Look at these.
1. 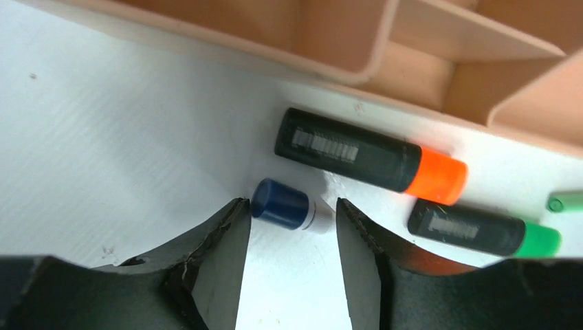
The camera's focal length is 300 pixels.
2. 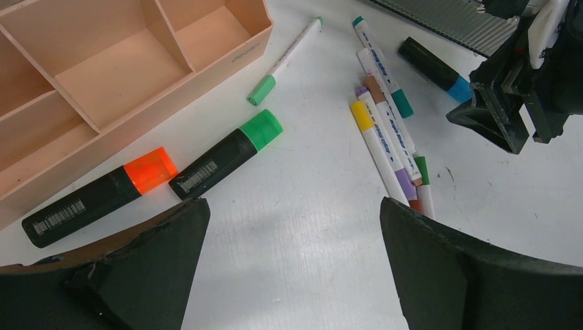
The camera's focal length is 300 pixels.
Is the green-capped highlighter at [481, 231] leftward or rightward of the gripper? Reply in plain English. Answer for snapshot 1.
With respect to the fingers, the green-capped highlighter at [481, 231] is located on the right.
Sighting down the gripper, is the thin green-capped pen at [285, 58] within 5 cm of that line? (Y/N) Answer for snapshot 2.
Y
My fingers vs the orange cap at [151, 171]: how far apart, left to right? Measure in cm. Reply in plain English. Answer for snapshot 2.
I need to move sideways to line up with the orange cap at [151, 171], and the move is 11.0 cm to the left.
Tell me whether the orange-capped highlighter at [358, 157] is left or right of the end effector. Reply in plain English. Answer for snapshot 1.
With respect to the fingers, the orange-capped highlighter at [358, 157] is located on the right.
